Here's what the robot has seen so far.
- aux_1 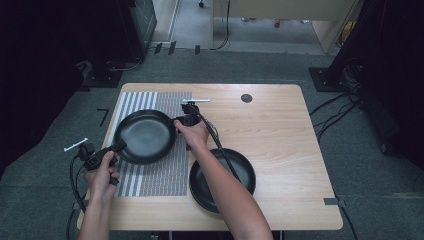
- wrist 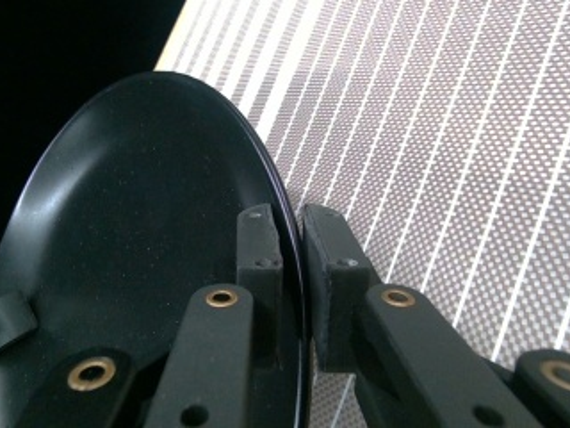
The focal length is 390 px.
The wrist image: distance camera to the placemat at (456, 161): 14.4 cm
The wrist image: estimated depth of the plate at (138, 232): 17.6 cm
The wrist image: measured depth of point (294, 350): 9.1 cm
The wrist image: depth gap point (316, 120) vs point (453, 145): 4.4 cm
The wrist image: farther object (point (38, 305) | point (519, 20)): Point (38, 305)
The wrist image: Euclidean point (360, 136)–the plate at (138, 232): 11.0 cm
